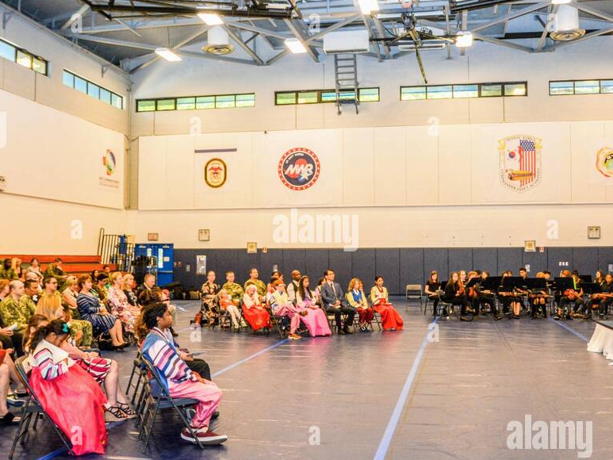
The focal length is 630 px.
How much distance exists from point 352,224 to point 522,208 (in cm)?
576

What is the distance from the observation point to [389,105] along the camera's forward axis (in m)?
22.3

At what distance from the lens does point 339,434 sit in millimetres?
5218

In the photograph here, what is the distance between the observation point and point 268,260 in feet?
74.4

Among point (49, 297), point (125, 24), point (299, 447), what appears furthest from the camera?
point (125, 24)

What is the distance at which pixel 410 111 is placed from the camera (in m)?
22.1

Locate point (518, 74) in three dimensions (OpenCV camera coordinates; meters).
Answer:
(7.19, -5.26, 21.56)

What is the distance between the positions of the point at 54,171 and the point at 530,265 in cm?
1555

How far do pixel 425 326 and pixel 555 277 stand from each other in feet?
28.2

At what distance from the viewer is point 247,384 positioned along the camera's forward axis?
736 centimetres

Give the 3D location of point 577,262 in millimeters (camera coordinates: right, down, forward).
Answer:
(9003, 1105, 20700)

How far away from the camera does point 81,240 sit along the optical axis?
67.8ft

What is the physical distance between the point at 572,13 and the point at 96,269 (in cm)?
1582

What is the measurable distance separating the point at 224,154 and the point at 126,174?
153 inches

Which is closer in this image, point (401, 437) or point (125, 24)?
point (401, 437)

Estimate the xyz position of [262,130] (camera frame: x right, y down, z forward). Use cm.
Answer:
(-157, -357, 2298)

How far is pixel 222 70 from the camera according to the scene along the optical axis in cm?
2366

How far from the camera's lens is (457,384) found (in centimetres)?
726

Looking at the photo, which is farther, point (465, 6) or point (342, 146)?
point (342, 146)

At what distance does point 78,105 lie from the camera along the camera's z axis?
21.0 m

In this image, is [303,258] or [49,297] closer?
[49,297]

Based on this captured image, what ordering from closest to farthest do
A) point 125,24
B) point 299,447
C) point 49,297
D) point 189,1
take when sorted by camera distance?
point 299,447 < point 49,297 < point 189,1 < point 125,24

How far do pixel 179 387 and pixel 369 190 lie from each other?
57.6 feet
